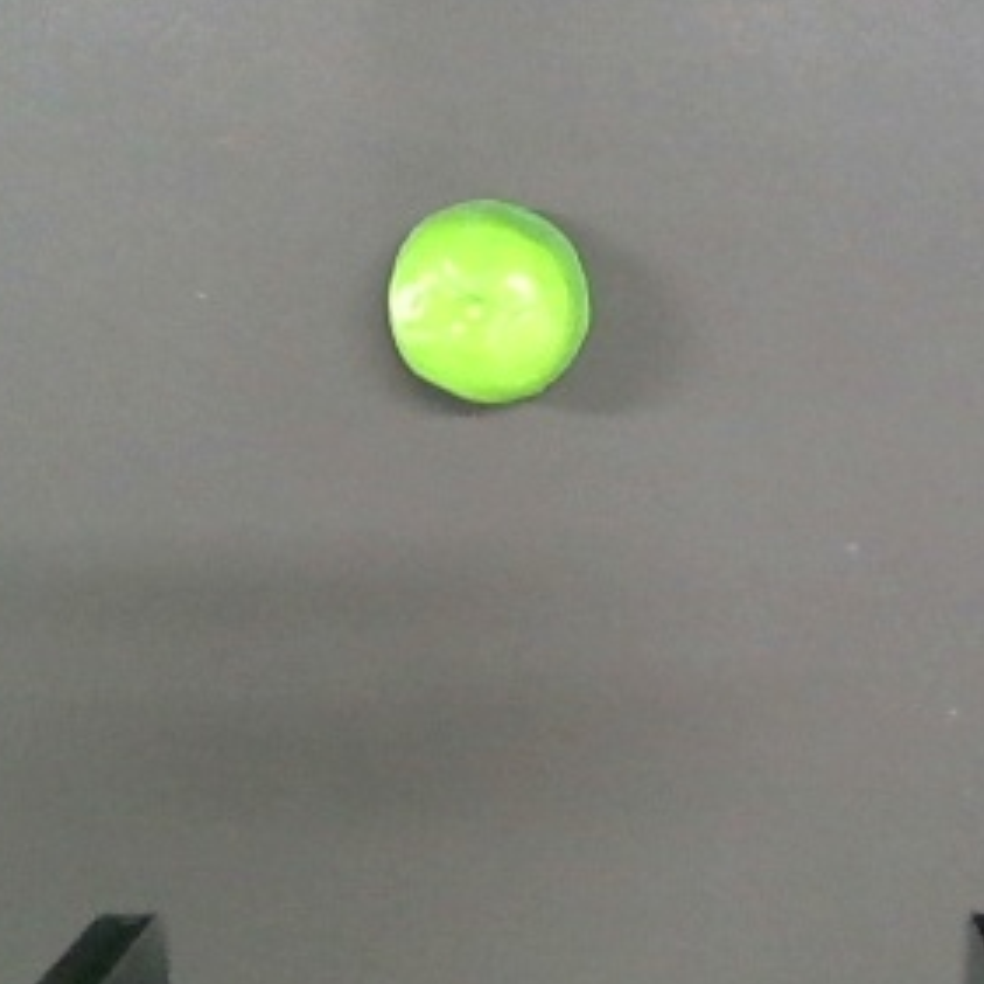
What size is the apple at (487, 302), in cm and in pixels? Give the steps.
Physical span ≈ 7.6 cm
Edges: (386, 302), (590, 302)
Span in pixels = 590 − 386 = 204 px
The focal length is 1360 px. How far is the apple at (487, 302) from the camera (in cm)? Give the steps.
Depth = focal length × physical span / span in pixels = 1360 × 7.6 / 204 = 50.7 cm
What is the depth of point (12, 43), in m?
0.541
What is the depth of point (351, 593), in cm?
58.7
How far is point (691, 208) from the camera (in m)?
0.547
